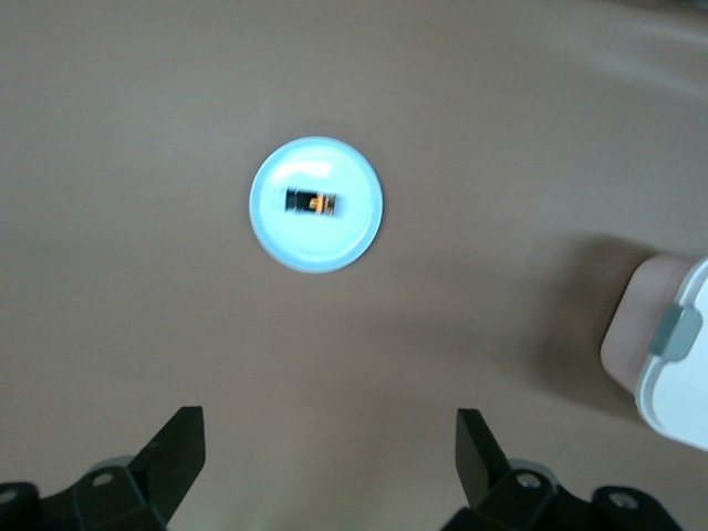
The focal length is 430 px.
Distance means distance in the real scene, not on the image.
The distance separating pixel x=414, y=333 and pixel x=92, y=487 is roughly 565 mm.
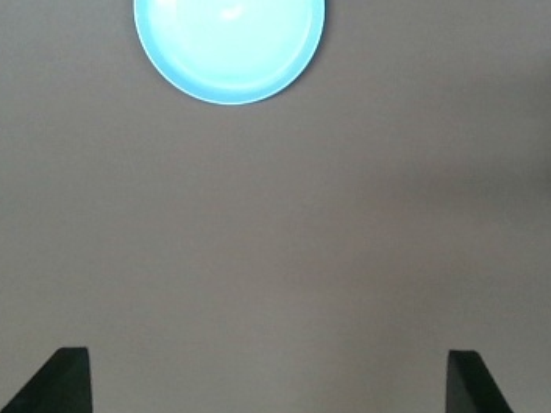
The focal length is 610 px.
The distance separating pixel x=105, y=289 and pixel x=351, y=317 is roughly 276 mm.
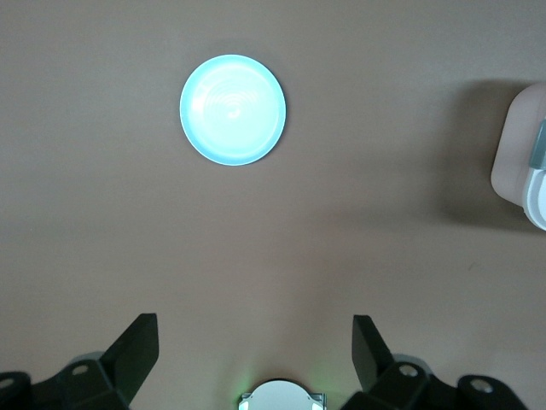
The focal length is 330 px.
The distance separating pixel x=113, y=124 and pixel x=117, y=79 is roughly 78 mm.
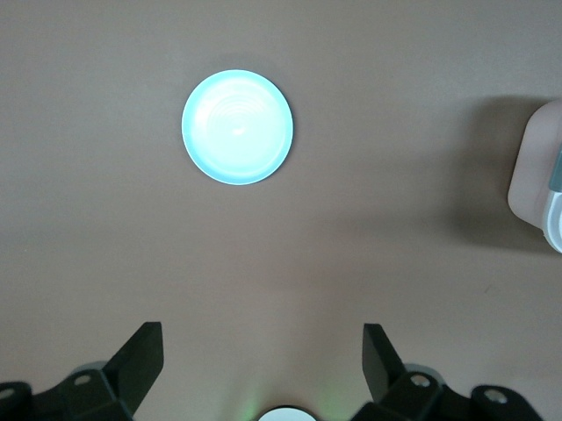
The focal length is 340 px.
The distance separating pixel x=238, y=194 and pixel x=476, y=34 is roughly 457 mm.
